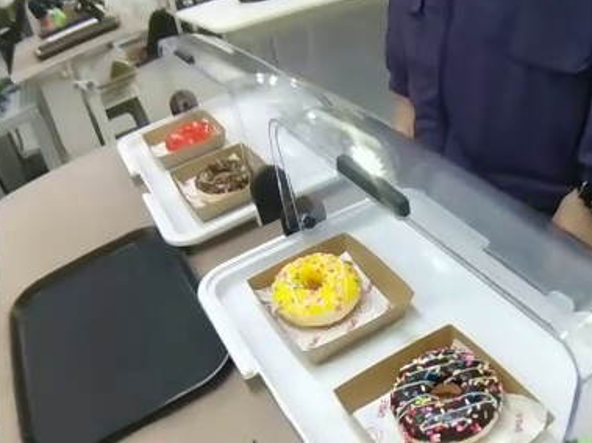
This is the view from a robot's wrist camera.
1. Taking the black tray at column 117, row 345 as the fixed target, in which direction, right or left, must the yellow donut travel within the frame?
left
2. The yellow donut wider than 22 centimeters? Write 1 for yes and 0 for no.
0
